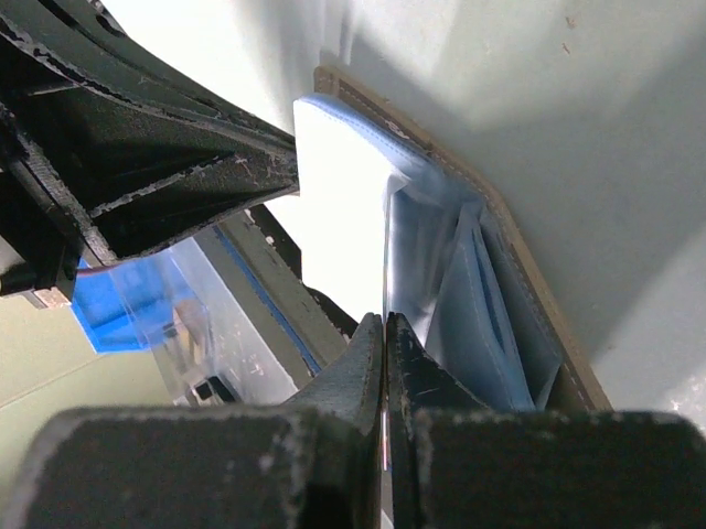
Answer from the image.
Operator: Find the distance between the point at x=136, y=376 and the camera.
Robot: About 156.4 cm.
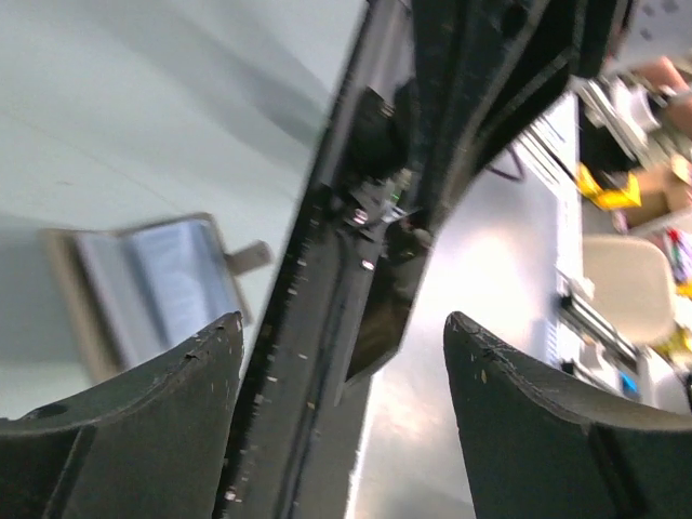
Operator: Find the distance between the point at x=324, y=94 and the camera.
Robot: About 54.8 cm.
